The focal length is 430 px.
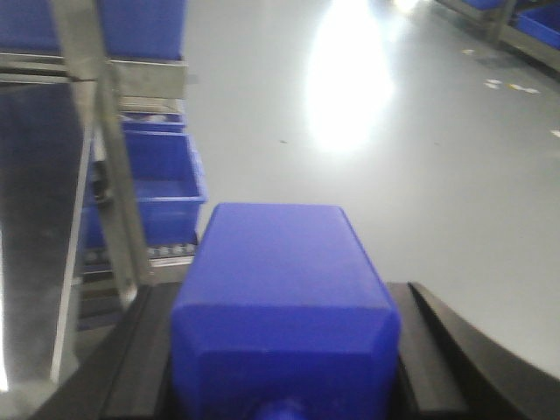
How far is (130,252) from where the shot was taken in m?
0.805

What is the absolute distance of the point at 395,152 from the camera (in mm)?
2149

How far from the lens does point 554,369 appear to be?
48.26 inches

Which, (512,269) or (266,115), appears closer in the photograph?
(512,269)

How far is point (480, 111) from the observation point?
264.5 centimetres

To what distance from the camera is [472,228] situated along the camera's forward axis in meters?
1.824

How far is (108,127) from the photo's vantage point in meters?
0.676

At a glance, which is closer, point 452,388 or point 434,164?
point 452,388

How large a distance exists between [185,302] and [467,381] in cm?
5.2

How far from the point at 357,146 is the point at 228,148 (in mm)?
650

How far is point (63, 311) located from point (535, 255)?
6.124 ft

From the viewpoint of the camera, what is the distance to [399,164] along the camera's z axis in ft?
6.791

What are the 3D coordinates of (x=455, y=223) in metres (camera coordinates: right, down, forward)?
(0.742, 0.117, 1.837)

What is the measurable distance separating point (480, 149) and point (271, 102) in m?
1.144

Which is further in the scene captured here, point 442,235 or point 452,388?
point 442,235

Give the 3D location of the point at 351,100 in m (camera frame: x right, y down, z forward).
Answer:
(0.421, -0.564, 2.549)

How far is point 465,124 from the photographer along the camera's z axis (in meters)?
2.503

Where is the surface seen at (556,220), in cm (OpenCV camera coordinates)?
(108.1, 9.4, 171.0)

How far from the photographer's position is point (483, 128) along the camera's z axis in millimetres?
2497

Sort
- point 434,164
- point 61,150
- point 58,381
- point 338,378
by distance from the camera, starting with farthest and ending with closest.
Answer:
point 434,164, point 61,150, point 58,381, point 338,378

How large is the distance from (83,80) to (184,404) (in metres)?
0.651

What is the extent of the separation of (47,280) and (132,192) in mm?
418

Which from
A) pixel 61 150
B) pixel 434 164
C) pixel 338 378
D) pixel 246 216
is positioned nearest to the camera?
pixel 338 378
